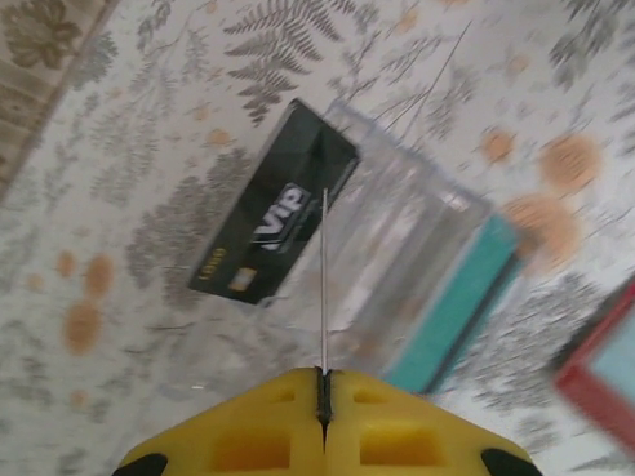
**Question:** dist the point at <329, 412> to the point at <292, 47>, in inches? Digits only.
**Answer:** 12.4

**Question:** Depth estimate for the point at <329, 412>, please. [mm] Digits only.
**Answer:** 75

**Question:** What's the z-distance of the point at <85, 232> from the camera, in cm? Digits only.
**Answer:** 39.9

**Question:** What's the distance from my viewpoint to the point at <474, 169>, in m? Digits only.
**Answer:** 0.283

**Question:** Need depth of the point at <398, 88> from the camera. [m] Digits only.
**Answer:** 0.309

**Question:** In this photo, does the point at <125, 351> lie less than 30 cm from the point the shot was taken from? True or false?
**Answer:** false

